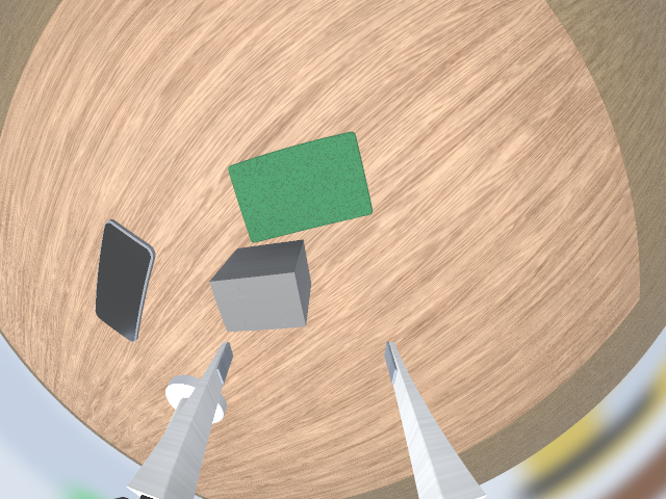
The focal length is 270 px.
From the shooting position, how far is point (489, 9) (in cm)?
16.0

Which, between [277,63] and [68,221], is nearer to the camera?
[277,63]

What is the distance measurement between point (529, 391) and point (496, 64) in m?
0.477

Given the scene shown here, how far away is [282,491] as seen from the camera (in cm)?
45.4

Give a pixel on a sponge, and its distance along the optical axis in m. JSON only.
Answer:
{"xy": [302, 187], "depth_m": 0.197}

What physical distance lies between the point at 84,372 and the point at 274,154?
0.535 metres

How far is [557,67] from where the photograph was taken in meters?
0.175

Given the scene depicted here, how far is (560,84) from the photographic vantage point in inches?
7.15

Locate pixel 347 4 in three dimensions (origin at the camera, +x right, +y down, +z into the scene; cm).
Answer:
(1.2, -20.7, 16.7)

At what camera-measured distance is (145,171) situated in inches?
8.44

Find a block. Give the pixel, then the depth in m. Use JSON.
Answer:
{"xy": [263, 287], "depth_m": 0.182}

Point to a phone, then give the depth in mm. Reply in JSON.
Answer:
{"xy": [123, 279], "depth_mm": 246}

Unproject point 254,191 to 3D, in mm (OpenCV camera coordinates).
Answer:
(-59, -43, 198)

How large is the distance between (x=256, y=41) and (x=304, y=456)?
57.1 cm

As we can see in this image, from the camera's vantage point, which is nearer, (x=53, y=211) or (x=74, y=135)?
(x=74, y=135)

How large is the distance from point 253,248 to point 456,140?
0.203 m

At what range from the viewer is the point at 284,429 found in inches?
13.61

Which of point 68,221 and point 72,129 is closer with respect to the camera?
point 72,129

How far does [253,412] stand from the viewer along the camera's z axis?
0.330 m

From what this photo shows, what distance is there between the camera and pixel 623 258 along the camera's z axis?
0.255 meters
